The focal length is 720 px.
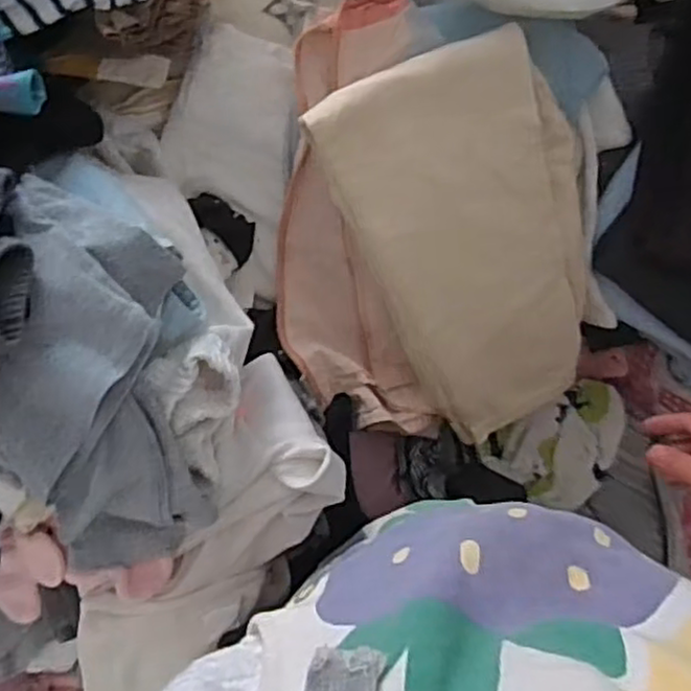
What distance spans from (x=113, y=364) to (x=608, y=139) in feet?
1.54

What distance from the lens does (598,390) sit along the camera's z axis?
0.82 m

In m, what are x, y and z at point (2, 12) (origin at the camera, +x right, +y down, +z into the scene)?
(-0.280, -0.271, 0.518)

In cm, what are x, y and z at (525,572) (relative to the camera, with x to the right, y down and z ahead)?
(7.3, 9.1, 33.5)

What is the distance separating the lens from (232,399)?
0.52 metres

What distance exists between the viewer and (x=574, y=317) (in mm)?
681

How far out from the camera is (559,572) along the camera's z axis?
338 millimetres

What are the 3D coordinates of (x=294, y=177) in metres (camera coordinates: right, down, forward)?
(-0.049, -0.156, 0.633)

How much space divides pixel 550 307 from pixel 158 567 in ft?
1.31

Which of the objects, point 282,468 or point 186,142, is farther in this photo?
point 186,142

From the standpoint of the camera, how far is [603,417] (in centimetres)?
82.3

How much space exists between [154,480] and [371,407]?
22.5 cm

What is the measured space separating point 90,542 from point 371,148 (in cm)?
37.3

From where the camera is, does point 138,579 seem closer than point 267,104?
Yes

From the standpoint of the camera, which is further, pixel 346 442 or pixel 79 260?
pixel 346 442

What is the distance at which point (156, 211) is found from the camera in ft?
1.88

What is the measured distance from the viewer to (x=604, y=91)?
625mm

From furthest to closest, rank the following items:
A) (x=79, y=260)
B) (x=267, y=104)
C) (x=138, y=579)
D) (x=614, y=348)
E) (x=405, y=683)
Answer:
(x=614, y=348) > (x=267, y=104) > (x=138, y=579) > (x=79, y=260) > (x=405, y=683)

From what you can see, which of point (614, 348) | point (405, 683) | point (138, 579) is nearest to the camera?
point (405, 683)

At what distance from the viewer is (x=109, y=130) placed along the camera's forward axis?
0.65 meters

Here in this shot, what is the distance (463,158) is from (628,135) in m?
0.16

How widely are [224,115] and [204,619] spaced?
1.373 ft

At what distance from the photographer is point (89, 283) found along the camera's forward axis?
18.00 inches
